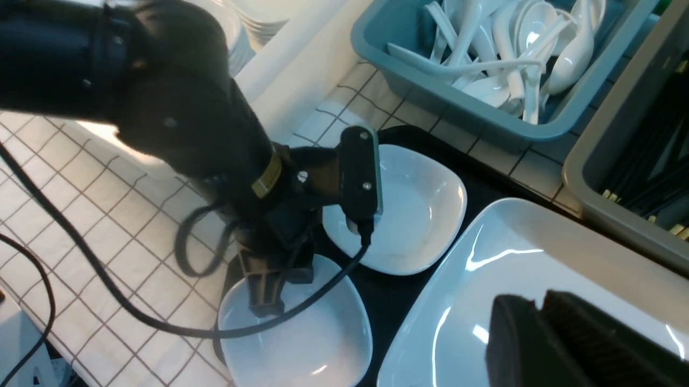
Input: How much farther into the scene does pixel column 177, row 290 lie than pixel column 672, row 303?
Output: about 74 mm
Input: distance from camera to pixel column 414, row 330?
Output: about 431 mm
Input: Checking: how far is pixel column 386, row 309 from my camera right now?
Output: about 446 mm
